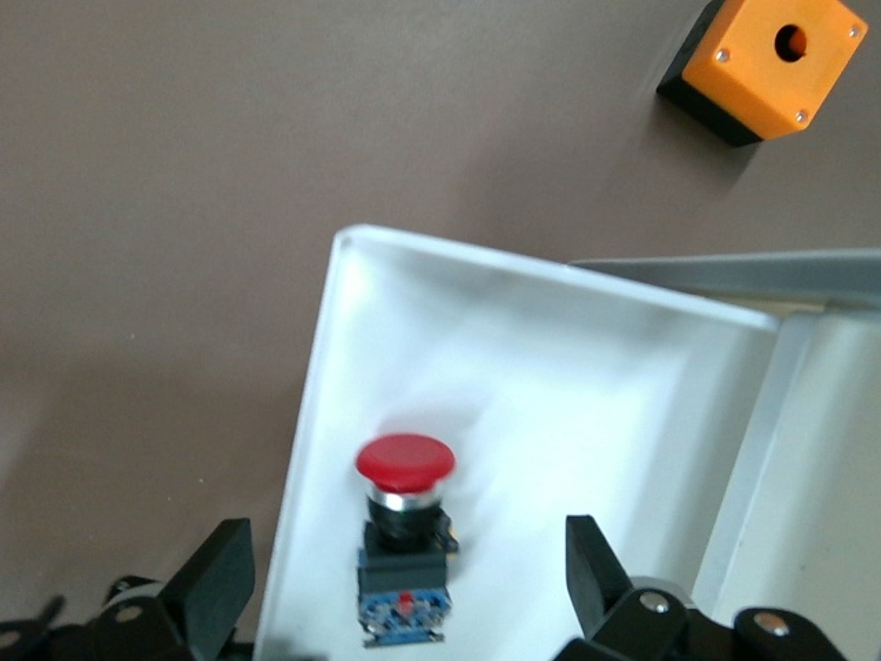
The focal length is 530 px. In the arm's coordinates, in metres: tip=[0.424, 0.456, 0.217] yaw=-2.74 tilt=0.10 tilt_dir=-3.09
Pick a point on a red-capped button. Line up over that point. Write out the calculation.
Red-capped button: at (402, 462)
Going straight down, the gripper lands at: (404, 476)
Gap right in the picture ≈ -0.001 m
Gap up in the picture ≈ 0.003 m
Picture right, in the arm's axes = (cos(yaw), sin(yaw)) = (cos(-2.74), sin(-2.74)) = (-0.920, -0.391)
Picture up, in the arm's axes = (-sin(yaw), cos(yaw)) = (0.391, -0.920)
Move = gap right * picture right + gap up * picture up = -0.001 * (-0.920, -0.391) + 0.003 * (0.391, -0.920) = (0.002, -0.002) m
Target = tip + move = (0.424, 0.456) + (0.002, -0.002) = (0.426, 0.454) m
Length of the move = sqrt(0.002^2 + (-0.002)^2) = 0.003 m
Lined up before the move (within 0.02 m)? 0.003 < 0.02, so yes
